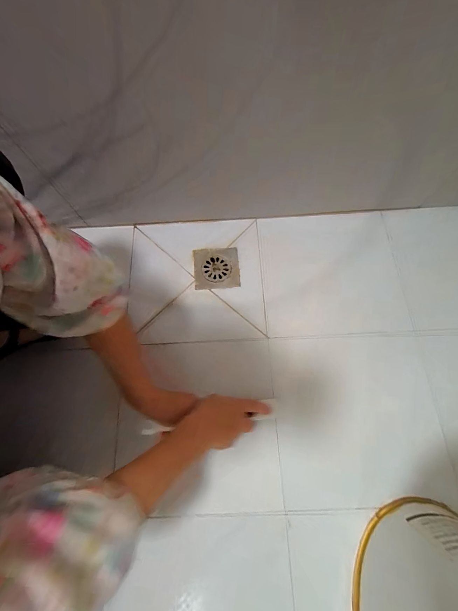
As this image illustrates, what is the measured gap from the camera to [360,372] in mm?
520

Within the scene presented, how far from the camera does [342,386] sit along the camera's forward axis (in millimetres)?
517

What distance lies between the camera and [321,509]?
0.440m

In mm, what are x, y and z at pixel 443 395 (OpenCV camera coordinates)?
(404, 169, 496)

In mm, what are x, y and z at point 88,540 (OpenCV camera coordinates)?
(-115, 192, 215)

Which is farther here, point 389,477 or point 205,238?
point 205,238

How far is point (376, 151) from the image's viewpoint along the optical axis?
0.453m

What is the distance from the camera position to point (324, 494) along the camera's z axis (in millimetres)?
451

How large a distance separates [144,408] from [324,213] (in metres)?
0.562

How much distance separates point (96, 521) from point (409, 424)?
0.518 meters

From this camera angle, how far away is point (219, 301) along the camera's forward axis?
584 millimetres

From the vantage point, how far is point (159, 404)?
1.258 feet

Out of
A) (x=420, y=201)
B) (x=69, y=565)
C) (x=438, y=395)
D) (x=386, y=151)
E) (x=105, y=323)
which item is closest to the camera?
(x=69, y=565)

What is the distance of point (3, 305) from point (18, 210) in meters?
0.110

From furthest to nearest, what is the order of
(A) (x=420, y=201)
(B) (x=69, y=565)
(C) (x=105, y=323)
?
(A) (x=420, y=201) → (C) (x=105, y=323) → (B) (x=69, y=565)

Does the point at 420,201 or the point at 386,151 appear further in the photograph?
the point at 420,201

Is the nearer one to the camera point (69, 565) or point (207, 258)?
point (69, 565)

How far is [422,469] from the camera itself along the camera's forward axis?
1.507ft

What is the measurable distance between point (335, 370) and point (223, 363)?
224 mm

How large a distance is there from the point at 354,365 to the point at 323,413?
0.365 ft

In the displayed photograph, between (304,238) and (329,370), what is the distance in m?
0.303

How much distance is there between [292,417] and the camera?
50.6 centimetres

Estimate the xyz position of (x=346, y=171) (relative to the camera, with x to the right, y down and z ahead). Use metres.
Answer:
(0.224, -0.255, 0.500)
